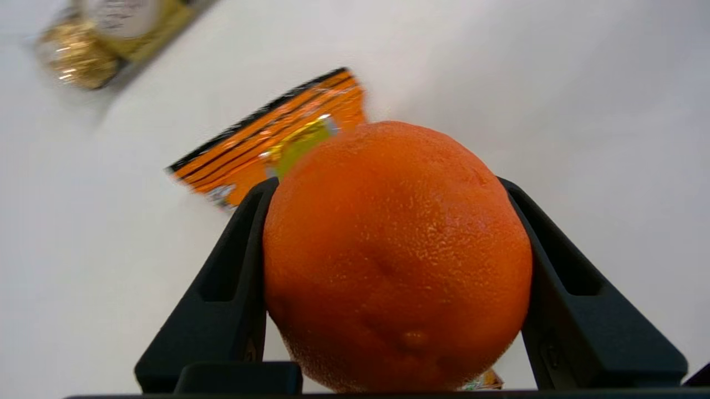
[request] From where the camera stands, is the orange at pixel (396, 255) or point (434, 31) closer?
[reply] That's the orange at pixel (396, 255).
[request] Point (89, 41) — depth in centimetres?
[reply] Looks like 17.9 centimeters.
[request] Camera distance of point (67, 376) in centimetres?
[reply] It's 24.6 centimeters away.
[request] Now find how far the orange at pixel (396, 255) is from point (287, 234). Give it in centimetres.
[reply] Around 2.6 centimeters, point to point.
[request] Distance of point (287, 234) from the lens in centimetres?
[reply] 8.2 centimeters from the camera.
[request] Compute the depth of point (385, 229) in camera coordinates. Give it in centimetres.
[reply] Approximately 7.4 centimeters.
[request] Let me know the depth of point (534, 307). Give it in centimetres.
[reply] Maybe 8.6 centimeters.
